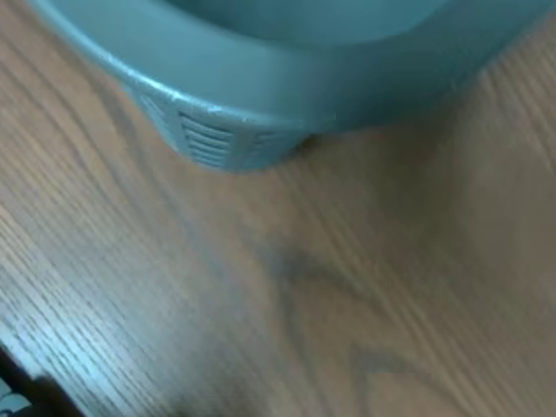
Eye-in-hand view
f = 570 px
(1) Between the point at (419, 78) and the point at (438, 201), which is nearer the lens?
Solution: The point at (419, 78) is closer to the camera.
(2) How much distance lies between the point at (60, 319) and the point at (380, 76), point to point? (in meters)
Solution: Roughly 0.303 meters.
(3) How far is the point at (366, 314) from me, looking through this camera? (in meters)
Solution: Estimated at 0.403 meters.
(4) From where this photo was taken, how far away is the point at (380, 76)? (in meters)
Solution: The depth is 0.145 meters.
(5) Could you check which is nearer to the camera, the point at (120, 37) or the point at (50, 117)?
Solution: The point at (120, 37) is closer to the camera.
(6) Any idea how far the point at (120, 37) is from the point at (50, 117)? (in meters)
Solution: The distance is about 0.285 meters.
(7) From the camera, how far is the point at (60, 319)? (in meters)
Solution: 0.376 meters from the camera.
(8) Quick check: how far is the point at (366, 314) from the point at (438, 201)? (in meters)
Solution: Around 0.102 meters, point to point.
